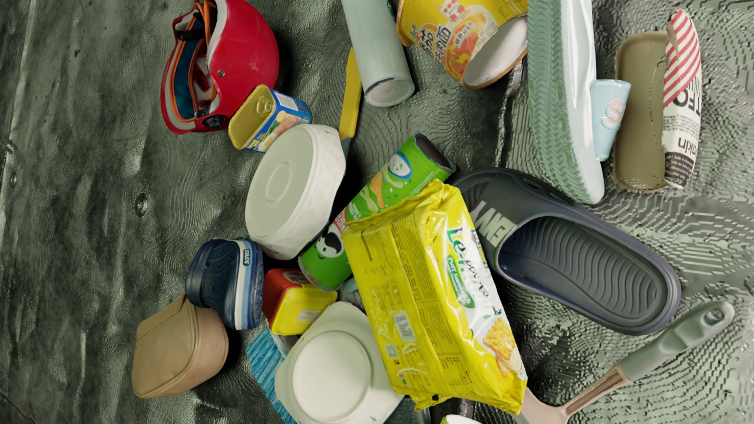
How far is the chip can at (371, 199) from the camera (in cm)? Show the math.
Edges: (437, 148), (307, 280)
Actual size across the line of sight ≈ 23.8 cm
Size in the image = √((437 − 307)² + (280 − 148)²) = 185 px
Focal length ≈ 540 px
Distance from the camera = focal length × actual size ÷ size in the image = 540 × 23.8 ÷ 185 = 69.5 cm
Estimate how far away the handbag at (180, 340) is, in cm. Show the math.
Edges: (181, 295), (181, 393)
Actual size across the line of sight ≈ 16.4 cm
Size in the image = 393 − 295 = 98 px
Distance from the camera = focal length × actual size ÷ size in the image = 540 × 16.4 ÷ 98 = 90.4 cm
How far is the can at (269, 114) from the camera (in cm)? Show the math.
Edges: (233, 145), (303, 101)
Actual size across the line of sight ≈ 12.5 cm
Size in the image = √((303 − 233)² + (145 − 101)²) = 83 px
Distance from the camera = focal length × actual size ÷ size in the image = 540 × 12.5 ÷ 83 = 81.3 cm
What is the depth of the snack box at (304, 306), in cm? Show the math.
Edges: (262, 297), (337, 297)
Actual size across the line of sight ≈ 10.4 cm
Size in the image = 337 − 262 = 75 px
Distance from the camera = focal length × actual size ÷ size in the image = 540 × 10.4 ÷ 75 = 74.9 cm
